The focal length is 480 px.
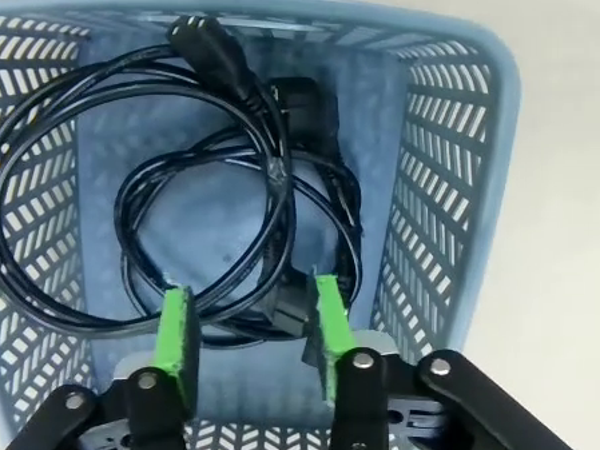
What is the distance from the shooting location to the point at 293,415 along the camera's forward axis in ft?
1.188

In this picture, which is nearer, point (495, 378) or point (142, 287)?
point (142, 287)

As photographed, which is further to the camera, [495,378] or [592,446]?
[592,446]

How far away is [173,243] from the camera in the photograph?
310mm

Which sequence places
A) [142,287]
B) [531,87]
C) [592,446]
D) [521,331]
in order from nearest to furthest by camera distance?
[531,87]
[142,287]
[521,331]
[592,446]

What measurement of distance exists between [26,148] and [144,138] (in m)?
0.097

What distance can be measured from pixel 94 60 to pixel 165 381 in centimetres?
23.2

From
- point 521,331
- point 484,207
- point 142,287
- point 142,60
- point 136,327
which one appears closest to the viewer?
point 484,207

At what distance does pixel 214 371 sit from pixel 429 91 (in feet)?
0.808

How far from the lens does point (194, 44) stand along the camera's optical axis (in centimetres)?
19.7

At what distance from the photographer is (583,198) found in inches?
12.08

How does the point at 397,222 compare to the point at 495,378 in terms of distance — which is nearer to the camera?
the point at 397,222

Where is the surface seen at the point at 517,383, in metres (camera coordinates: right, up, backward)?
(0.182, -0.134, -0.363)

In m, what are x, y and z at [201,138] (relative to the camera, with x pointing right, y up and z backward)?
(-0.059, 0.052, -0.285)

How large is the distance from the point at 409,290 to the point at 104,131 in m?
0.205

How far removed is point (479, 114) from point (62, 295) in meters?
0.263

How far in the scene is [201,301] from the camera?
0.771ft

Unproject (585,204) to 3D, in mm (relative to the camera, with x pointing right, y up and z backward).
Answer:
(207, 11, -308)

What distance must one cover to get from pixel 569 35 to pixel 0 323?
377 mm

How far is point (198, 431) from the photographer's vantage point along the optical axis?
0.346 m

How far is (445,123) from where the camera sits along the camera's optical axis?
216 millimetres

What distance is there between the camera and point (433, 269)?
0.221m

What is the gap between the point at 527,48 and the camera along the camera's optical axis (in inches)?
10.63
